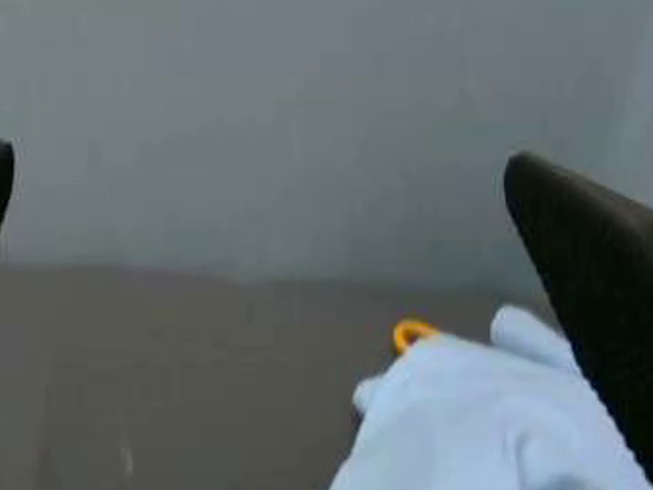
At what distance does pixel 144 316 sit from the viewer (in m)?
0.663

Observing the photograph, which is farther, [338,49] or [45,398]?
[338,49]

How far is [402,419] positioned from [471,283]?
15.73 inches

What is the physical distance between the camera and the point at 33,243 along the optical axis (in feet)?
2.274

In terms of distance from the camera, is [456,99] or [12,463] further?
[456,99]

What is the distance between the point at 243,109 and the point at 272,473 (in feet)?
1.061

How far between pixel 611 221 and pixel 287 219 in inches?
26.21

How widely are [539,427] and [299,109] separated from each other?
0.381 meters

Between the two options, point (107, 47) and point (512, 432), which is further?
point (107, 47)

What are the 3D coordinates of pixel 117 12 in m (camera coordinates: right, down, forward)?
(-0.227, -0.190, 0.649)

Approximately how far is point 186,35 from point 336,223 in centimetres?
25.0

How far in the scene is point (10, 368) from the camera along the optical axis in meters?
0.538

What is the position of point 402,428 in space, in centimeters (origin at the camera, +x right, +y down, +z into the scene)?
(5.1, 9.8, 47.9)

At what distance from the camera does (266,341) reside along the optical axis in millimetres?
678

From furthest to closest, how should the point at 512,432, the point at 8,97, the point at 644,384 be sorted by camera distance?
the point at 8,97 → the point at 512,432 → the point at 644,384

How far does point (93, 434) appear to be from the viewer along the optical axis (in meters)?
0.502

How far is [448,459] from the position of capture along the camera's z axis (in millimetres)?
443

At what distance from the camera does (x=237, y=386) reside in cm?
60.3

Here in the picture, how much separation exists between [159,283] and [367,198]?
10.30 inches

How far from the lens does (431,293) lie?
0.836 metres

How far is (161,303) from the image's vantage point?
0.691 m

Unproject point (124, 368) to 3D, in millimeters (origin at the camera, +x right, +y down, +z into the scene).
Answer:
(-190, 89, 581)

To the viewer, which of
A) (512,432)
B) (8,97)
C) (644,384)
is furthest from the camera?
(8,97)
